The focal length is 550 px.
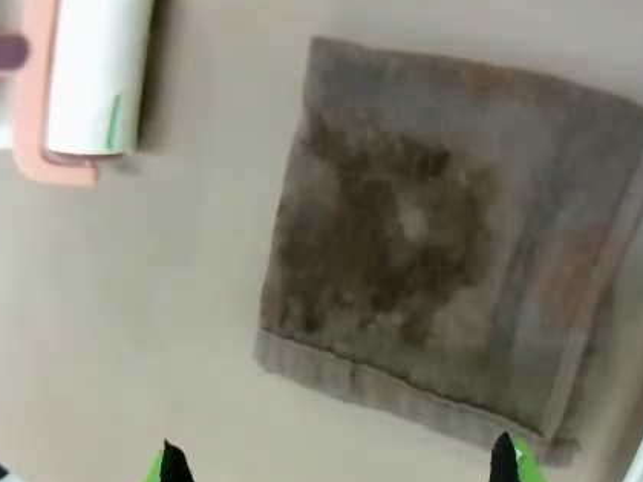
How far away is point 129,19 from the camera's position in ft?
0.845

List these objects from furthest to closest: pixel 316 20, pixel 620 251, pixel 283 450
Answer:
pixel 283 450
pixel 316 20
pixel 620 251

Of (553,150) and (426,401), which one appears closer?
(553,150)

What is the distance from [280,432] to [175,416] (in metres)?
0.078

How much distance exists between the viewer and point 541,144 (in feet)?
0.657

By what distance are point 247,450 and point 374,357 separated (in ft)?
0.383

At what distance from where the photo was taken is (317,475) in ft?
0.951

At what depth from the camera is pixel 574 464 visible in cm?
22.6

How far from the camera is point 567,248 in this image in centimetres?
19.9

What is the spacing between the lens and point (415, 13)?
0.230 meters

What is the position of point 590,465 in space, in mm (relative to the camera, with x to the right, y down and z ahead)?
(125, 102, 223)

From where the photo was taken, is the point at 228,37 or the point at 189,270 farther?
the point at 189,270

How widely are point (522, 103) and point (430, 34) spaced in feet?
0.177

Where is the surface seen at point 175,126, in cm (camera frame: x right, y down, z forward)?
(-7.9, -6.3, 29.4)

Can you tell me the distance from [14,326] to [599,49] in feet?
1.421

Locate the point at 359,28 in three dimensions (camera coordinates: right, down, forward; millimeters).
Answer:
(17, -97, 242)

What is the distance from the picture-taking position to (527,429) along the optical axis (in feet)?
0.711

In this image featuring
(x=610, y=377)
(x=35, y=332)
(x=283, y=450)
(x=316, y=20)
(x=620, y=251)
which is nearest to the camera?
(x=620, y=251)

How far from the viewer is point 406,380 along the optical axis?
0.240m

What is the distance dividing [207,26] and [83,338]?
0.731ft

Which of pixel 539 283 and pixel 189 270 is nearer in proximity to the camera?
pixel 539 283

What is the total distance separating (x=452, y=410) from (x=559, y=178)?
0.110 metres

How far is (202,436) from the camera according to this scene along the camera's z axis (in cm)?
32.3
